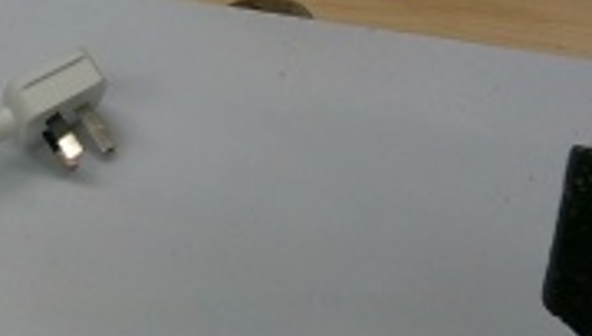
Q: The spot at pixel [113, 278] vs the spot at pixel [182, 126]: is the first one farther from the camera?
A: no
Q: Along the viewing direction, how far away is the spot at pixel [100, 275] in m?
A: 0.24
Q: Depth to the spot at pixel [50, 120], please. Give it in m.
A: 0.25
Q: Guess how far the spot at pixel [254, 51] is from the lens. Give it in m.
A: 0.31
